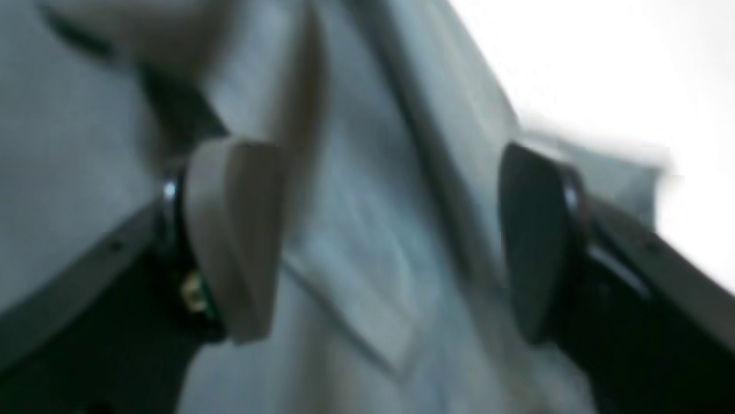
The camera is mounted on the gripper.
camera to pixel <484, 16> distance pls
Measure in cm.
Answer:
17.6 cm.
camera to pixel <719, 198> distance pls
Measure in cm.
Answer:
19.2 cm.
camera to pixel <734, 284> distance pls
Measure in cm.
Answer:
19.2 cm.
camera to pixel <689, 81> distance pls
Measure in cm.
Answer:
19.1 cm.
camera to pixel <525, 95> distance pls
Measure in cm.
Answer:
17.8 cm.
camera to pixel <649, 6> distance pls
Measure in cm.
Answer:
18.9 cm.
